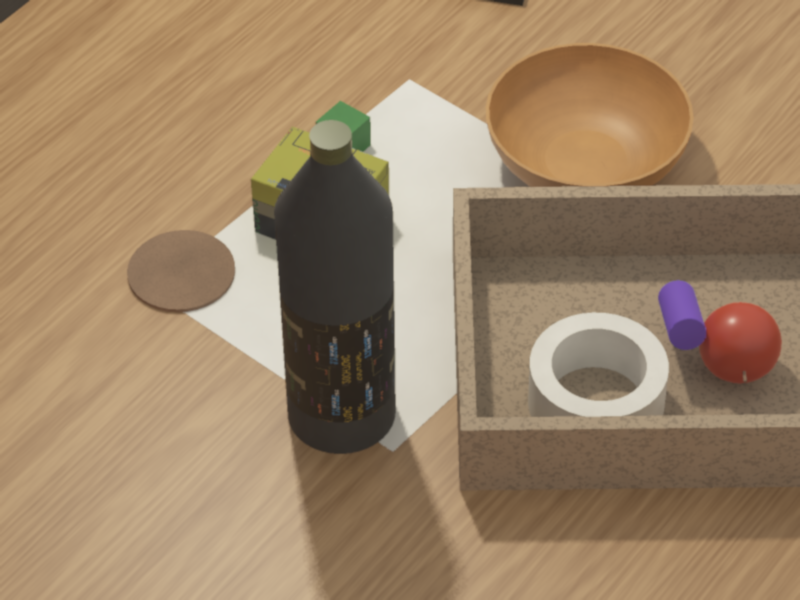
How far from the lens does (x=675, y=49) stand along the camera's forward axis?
2.24m

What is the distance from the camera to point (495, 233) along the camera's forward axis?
6.703 ft

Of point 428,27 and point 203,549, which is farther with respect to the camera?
point 428,27

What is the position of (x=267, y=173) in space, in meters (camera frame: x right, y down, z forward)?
(-0.112, -0.107, 2.045)

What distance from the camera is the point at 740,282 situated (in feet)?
6.70

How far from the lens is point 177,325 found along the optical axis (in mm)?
2020

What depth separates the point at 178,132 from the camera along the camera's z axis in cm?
217.5

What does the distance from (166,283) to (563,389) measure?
1.200 feet

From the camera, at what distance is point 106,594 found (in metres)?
1.84

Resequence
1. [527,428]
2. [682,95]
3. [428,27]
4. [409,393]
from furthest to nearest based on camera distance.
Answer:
[428,27] > [682,95] > [409,393] > [527,428]

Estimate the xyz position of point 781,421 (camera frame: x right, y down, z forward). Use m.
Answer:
(0.292, 0.093, 1.849)

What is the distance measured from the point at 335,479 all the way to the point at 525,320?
0.741ft

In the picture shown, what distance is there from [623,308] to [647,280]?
0.127ft

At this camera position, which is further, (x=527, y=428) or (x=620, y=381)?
(x=620, y=381)

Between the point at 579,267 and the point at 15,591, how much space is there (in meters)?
0.55

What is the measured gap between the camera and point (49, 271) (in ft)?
6.77

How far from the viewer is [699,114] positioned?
2186 millimetres

